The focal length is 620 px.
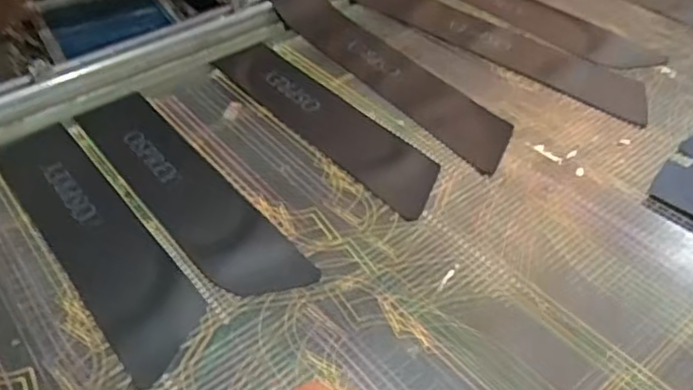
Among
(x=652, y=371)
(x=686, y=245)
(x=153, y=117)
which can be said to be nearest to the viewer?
(x=652, y=371)

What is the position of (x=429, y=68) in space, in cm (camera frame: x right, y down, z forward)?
(14.6, -22.3, 109.5)

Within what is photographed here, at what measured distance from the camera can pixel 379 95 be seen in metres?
1.041

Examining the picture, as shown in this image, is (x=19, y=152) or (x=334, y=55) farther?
(x=334, y=55)

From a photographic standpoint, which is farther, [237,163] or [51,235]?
[237,163]

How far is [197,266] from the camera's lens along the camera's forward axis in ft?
2.611

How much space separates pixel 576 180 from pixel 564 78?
0.831ft

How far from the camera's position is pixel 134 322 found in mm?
739

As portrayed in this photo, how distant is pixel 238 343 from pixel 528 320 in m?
0.336

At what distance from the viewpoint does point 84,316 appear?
2.453 feet

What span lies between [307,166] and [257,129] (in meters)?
0.128

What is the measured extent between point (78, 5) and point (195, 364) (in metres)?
1.908

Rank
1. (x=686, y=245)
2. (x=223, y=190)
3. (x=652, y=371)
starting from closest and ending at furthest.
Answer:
1. (x=652, y=371)
2. (x=686, y=245)
3. (x=223, y=190)

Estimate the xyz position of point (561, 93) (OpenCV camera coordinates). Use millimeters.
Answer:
(364, -171, 1041)

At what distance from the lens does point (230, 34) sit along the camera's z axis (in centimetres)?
119.7

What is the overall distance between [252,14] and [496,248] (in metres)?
0.711

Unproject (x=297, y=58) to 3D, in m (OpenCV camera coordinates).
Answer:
(-0.088, -0.250, 1.148)

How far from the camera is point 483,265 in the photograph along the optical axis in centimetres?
77.8

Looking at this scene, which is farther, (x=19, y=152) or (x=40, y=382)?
(x=19, y=152)

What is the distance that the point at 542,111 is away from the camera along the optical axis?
3.312ft

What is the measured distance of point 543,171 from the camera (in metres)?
0.908

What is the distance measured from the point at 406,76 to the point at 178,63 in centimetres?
42.1

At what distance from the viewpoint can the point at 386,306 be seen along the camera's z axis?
73.3 centimetres
